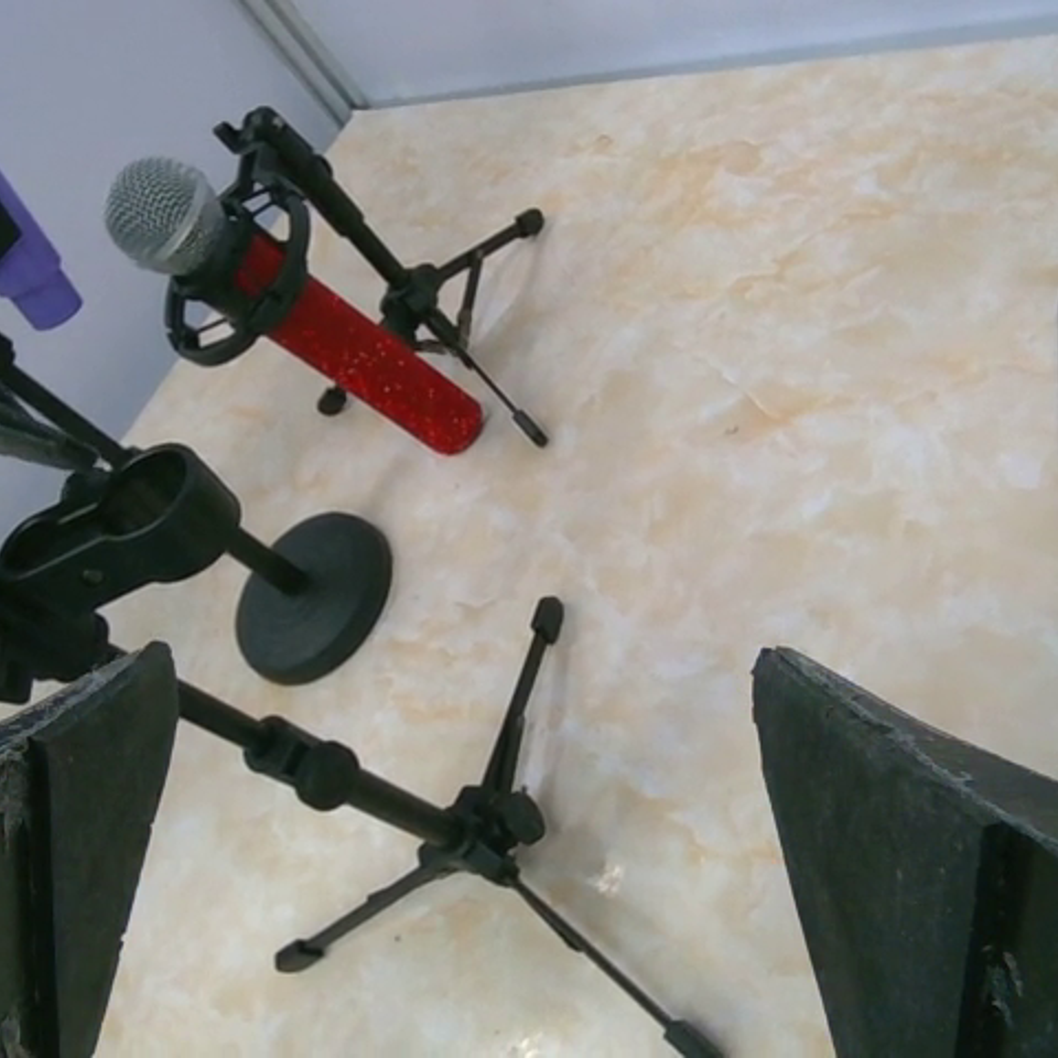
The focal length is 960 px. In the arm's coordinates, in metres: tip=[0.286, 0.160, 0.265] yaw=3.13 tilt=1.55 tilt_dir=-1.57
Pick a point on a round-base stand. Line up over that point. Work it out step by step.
Round-base stand: at (316, 596)
Spot straight below the gripper: (862, 998)
Offset right in the picture ≈ -0.249 m
Offset up in the picture ≈ 0.240 m
Picture right, in the arm's axes = (cos(yaw), sin(yaw)) = (cos(3.13), sin(3.13)) = (-1.000, 0.012)
Picture up, in the arm's axes = (-sin(yaw), cos(yaw)) = (-0.012, -1.000)
Move = offset right * picture right + offset up * picture up = -0.249 * (-1.000, 0.012) + 0.240 * (-0.012, -1.000) = (0.246, -0.243) m
Goal = tip + move = (0.286, 0.160) + (0.246, -0.243) = (0.532, -0.083) m
Distance to move = sqrt(0.246^2 + (-0.243)^2) = 0.346 m
Lined up before moving (within 0.02 m)? 0.346 >= 0.02, so no
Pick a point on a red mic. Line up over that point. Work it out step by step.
Red mic: at (327, 331)
Spot straight below the gripper: (862, 998)
Offset right in the picture ≈ -0.165 m
Offset up in the picture ≈ 0.310 m
Picture right, in the arm's axes = (cos(yaw), sin(yaw)) = (cos(3.13), sin(3.13)) = (-1.000, 0.012)
Picture up, in the arm's axes = (-sin(yaw), cos(yaw)) = (-0.012, -1.000)
Move = offset right * picture right + offset up * picture up = -0.165 * (-1.000, 0.012) + 0.310 * (-0.012, -1.000) = (0.161, -0.312) m
Goal = tip + move = (0.286, 0.160) + (0.161, -0.312) = (0.447, -0.152) m
Distance to move = sqrt(0.161^2 + (-0.312)^2) = 0.351 m
Lined up before moving (within 0.02 m)? 0.351 >= 0.02, so no
